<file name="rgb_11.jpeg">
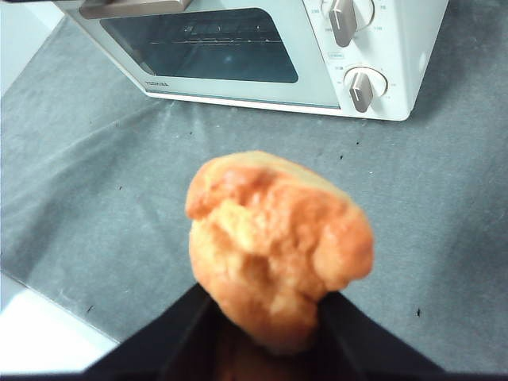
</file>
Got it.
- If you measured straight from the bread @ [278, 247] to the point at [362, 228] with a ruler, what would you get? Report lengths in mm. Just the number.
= 22
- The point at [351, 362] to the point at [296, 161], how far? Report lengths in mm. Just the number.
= 336
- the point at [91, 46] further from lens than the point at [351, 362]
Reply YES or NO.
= YES
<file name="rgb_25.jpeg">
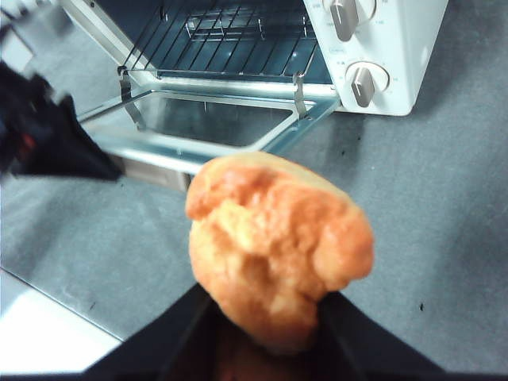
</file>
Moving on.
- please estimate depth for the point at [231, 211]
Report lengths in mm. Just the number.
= 90
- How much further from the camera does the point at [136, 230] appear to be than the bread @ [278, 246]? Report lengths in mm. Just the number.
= 357
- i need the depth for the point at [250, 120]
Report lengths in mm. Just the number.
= 448
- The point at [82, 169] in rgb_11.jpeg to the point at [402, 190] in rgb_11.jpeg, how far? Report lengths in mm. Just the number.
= 451
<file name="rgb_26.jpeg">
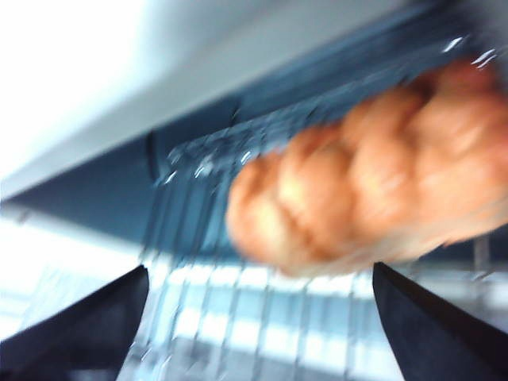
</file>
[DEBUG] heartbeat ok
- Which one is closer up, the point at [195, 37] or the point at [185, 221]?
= point at [195, 37]
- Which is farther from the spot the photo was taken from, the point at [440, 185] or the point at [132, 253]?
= point at [132, 253]
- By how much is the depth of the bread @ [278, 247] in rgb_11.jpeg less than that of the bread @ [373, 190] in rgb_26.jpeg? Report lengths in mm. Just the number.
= 21
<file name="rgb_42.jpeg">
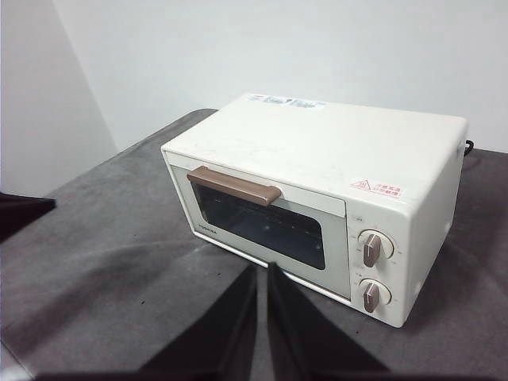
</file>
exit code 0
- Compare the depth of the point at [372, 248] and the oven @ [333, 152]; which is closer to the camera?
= point at [372, 248]
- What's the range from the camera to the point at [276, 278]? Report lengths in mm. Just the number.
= 108
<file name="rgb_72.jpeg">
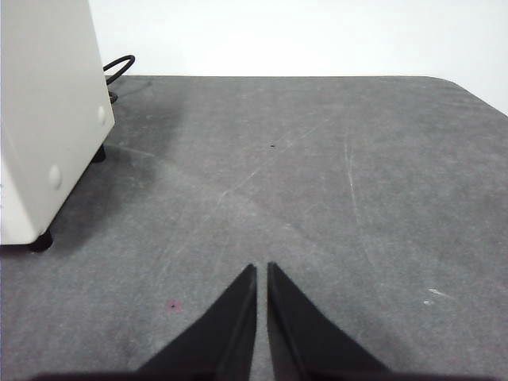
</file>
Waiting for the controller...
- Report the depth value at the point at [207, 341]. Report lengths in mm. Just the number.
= 75
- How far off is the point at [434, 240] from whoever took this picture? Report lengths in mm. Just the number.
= 315
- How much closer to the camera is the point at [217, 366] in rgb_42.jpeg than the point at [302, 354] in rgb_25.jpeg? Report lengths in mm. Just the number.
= 26
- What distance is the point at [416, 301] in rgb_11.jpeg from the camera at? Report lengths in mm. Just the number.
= 289
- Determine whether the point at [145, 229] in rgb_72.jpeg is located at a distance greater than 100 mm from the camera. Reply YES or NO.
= YES
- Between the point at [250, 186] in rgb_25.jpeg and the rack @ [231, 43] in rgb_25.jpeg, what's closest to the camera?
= point at [250, 186] in rgb_25.jpeg
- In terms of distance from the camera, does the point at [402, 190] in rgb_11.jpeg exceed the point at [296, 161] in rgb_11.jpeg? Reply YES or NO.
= NO
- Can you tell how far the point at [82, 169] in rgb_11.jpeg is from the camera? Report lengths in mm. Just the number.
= 541
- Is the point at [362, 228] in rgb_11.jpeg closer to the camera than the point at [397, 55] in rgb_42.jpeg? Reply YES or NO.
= YES
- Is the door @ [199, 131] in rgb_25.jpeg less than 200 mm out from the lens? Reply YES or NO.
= NO
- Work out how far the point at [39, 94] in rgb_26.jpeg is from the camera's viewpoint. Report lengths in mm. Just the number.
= 116
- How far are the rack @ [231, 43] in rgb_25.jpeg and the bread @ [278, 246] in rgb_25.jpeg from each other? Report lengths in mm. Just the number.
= 465
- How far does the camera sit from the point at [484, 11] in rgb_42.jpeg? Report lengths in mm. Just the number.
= 613
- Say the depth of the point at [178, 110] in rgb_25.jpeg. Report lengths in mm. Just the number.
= 511
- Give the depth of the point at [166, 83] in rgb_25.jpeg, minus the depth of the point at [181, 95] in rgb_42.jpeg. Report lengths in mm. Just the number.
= -677
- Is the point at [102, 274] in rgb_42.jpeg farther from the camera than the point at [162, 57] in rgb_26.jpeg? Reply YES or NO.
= YES
